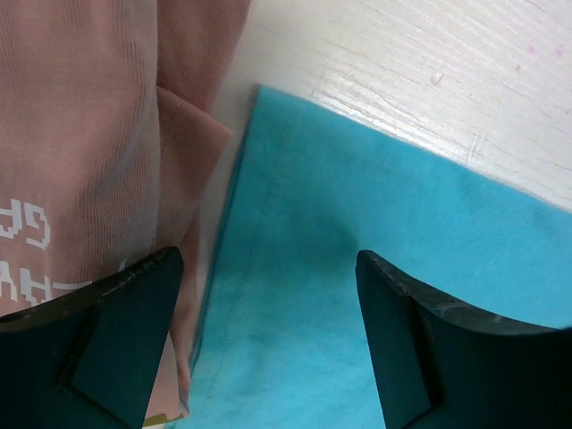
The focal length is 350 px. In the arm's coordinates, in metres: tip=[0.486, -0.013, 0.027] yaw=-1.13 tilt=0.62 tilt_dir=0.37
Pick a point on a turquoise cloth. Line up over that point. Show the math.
Turquoise cloth: at (328, 188)
Where the gripper would land: (266, 249)
Gap right in the image ≈ 0.027 m
Gap up in the image ≈ 0.028 m
Image right, in the arm's axes = (cos(yaw), sin(yaw)) = (cos(-1.13), sin(-1.13)) = (0.427, -0.904)
Image up, in the arm's axes = (-sin(yaw), cos(yaw)) = (0.904, 0.427)
Move = gap right × image right + gap up × image up = 0.027 × (0.427, -0.904) + 0.028 × (0.904, 0.427) = (0.037, -0.012) m
Goal = tip + move = (0.486, -0.013) + (0.037, -0.012) = (0.523, -0.025) m
Length of the move = √(0.037² + (-0.012)²) = 0.039 m
Lined up before the move (within 0.02 m)? 0.039 ≥ 0.02, so no
